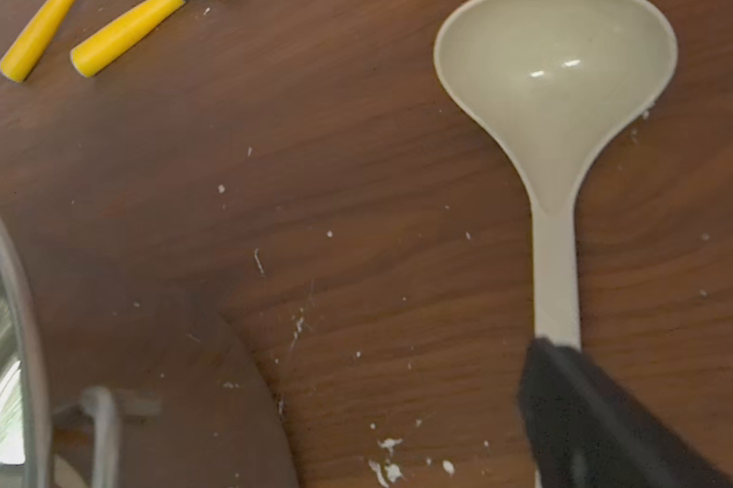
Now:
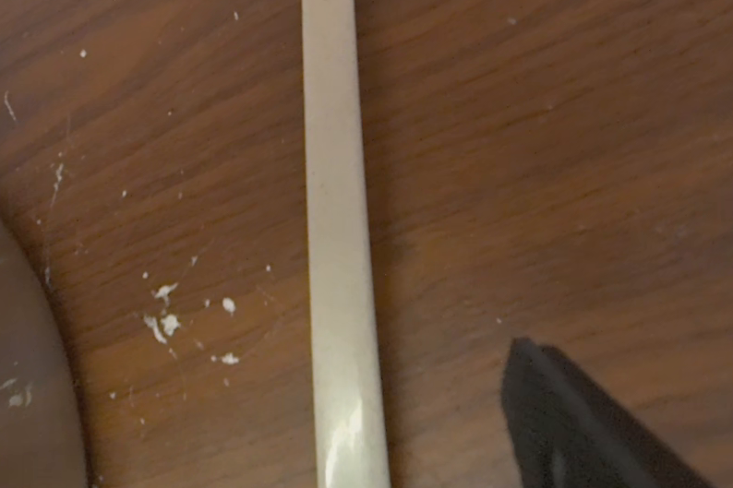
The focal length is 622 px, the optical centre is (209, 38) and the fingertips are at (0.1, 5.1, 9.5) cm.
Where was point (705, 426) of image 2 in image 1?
out of view
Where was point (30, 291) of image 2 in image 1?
[268, 416]
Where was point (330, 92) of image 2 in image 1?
[554, 313]
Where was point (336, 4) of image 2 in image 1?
[561, 247]
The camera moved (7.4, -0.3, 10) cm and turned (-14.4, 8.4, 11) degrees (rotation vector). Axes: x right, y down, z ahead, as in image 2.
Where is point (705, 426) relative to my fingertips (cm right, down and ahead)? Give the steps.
Same point in image 1: out of view, so can't triangulate
Depth by eye ≈ 13.6 cm
Right of the camera ≈ 10.9 cm
Down from the camera ≈ 8.0 cm
From the fingertips = (right, down, depth) - fingertips = (10.9, 8.0, 13.6) - (0.1, 5.1, 9.5) = (10.8, 2.9, 4.1) cm
Would the fingertips close on that exact spot? no
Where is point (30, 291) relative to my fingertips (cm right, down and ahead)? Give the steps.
Same point in image 1: (268, 416)
Lens distortion: small
With the camera's turn undone = (268, 416) rotated by (14.4, -8.4, -11) degrees = (224, 218)
Shift in x = 224 - 30 = 194 px
Pixels from centre = 224 - 209 = 15 px
Depth = (focal length * move right - pixels from centre * move ahead) / shift = (622 * 7.4 - 15 * 10) / 194 = (4602.8 - 150) / 194 = 4452.8 / 194 = 23.0 cm
Right of the camera ≈ -6.6 cm
Down from the camera ≈ 8.7 cm
From the fingertips = (right, down, depth) - fingertips = (-6.6, 8.7, 23.0) - (0.1, 5.1, 9.5) = (-6.7, 3.6, 13.5) cm
Would the fingertips close on that exact spot? no
